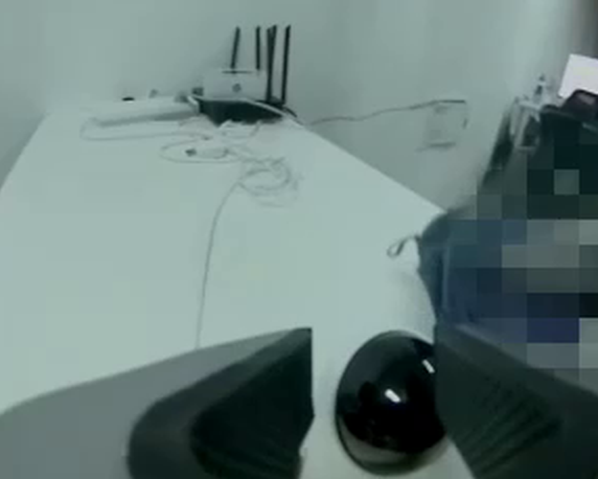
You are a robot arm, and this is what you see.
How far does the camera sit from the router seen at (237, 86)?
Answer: around 673 mm
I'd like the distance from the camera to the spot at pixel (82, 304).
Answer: around 271 mm
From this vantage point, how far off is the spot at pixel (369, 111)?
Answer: around 1081 mm
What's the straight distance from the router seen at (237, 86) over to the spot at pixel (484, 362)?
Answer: around 738 mm
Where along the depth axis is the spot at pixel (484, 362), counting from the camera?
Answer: around 72 mm
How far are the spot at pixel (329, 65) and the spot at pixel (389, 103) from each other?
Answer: around 259 mm
